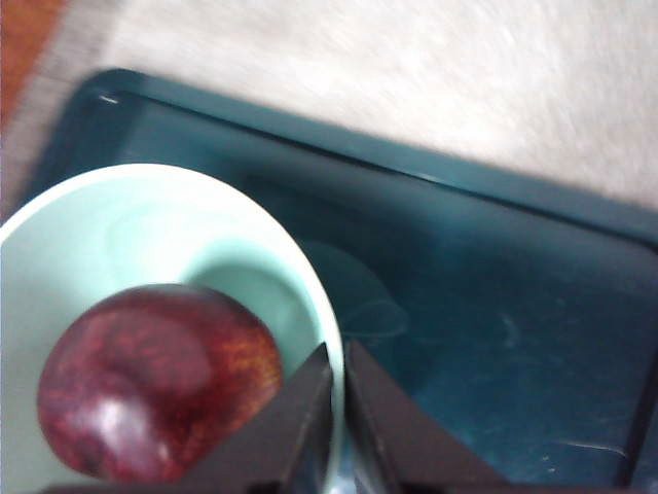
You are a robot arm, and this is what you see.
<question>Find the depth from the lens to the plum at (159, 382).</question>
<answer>12.0 centimeters</answer>
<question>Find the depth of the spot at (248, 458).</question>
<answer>7.2 centimeters</answer>
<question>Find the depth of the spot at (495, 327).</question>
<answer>15.3 centimeters</answer>
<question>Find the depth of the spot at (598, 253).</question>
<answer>14.9 centimeters</answer>
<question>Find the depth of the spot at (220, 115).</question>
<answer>18.9 centimeters</answer>
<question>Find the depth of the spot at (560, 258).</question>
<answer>15.2 centimeters</answer>
